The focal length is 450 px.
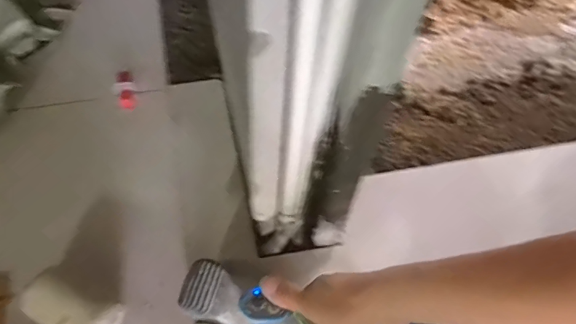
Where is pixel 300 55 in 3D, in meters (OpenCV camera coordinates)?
(0.007, -0.078, 0.340)

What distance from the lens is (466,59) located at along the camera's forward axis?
36.60 inches

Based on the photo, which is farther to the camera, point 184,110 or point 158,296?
point 184,110

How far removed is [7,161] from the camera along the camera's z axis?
0.698 m

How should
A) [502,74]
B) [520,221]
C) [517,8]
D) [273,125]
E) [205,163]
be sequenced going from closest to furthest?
[273,125] → [205,163] → [520,221] → [502,74] → [517,8]

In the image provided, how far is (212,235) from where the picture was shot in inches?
24.21

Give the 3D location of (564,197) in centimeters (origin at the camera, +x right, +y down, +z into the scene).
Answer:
(44.1, 6.0, 76.2)

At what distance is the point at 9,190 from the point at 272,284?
19.50 inches

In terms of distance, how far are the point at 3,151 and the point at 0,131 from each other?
0.034 meters

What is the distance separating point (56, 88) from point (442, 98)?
0.704 meters

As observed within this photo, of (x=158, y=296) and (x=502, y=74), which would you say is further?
(x=502, y=74)

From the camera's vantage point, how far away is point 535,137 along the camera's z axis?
28.91 inches

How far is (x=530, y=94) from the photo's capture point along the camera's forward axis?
853 mm

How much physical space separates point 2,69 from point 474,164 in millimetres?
774

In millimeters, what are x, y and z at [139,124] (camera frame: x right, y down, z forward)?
(-236, -58, 691)

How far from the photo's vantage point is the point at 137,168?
0.654 m

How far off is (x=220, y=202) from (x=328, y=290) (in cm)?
27.0

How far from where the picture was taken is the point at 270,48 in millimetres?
305

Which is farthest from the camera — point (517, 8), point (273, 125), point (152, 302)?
point (517, 8)

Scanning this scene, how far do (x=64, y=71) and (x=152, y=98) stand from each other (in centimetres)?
21.5

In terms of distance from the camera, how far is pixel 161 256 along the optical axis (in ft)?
1.929

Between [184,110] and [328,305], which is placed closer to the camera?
[328,305]

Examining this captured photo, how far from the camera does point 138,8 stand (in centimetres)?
147.6
